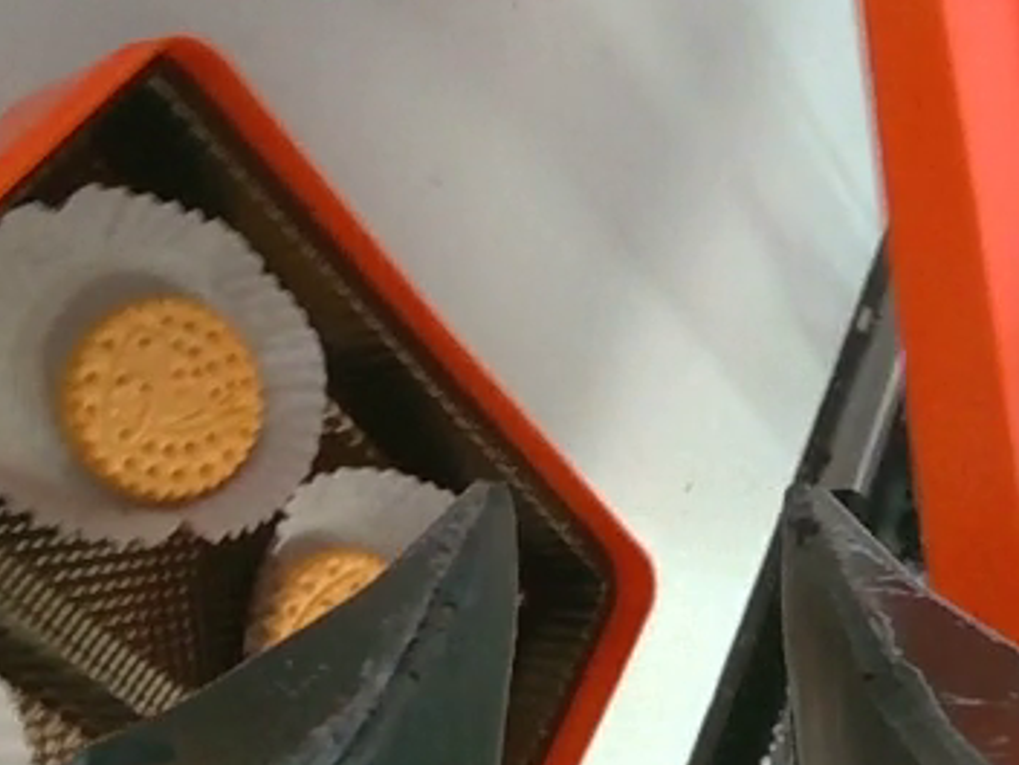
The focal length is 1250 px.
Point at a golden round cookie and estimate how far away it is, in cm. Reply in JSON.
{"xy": [160, 407], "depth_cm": 28.9}
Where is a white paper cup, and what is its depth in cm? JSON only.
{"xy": [102, 250], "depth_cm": 28.1}
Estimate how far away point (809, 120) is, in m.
0.566
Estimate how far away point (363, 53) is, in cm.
36.8
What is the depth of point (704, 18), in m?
0.508
